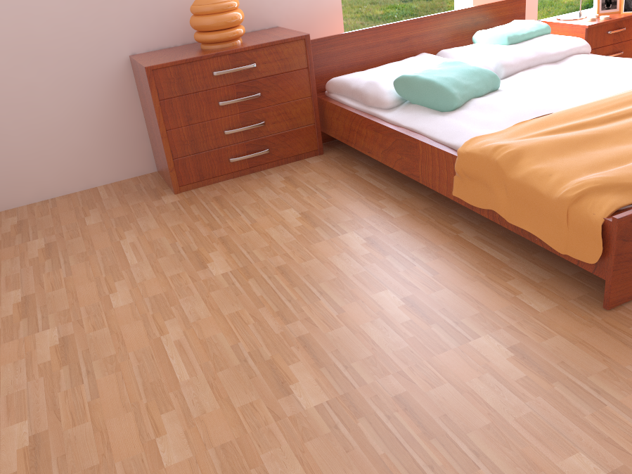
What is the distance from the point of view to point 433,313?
1.90 m

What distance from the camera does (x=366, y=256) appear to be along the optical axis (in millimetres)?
2267

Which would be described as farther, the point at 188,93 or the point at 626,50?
the point at 626,50

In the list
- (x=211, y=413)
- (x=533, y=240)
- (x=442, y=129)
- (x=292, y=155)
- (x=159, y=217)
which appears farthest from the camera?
(x=292, y=155)

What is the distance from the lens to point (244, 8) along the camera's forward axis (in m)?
3.25

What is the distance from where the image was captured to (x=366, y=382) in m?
1.66

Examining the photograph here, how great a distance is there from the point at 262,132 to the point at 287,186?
1.13ft

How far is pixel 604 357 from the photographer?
1.64m

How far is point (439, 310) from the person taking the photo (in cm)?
191

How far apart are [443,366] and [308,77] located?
6.14ft

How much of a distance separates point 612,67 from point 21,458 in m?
2.95

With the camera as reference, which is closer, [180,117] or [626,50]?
[180,117]

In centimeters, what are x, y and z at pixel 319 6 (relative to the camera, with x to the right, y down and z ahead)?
(2, -127, 342)

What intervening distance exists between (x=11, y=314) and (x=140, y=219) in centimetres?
77

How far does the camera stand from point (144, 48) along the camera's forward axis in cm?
311

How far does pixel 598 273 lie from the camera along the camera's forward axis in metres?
1.81

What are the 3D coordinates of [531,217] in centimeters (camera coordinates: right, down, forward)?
(68, -6, 198)

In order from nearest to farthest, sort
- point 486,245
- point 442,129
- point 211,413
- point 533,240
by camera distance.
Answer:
point 211,413 < point 533,240 < point 486,245 < point 442,129

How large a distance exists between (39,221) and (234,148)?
0.99m

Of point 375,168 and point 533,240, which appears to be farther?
point 375,168

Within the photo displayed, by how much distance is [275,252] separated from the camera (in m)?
2.38

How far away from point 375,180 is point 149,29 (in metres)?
1.36

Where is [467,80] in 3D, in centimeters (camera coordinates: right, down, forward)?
(66, -69, 275)
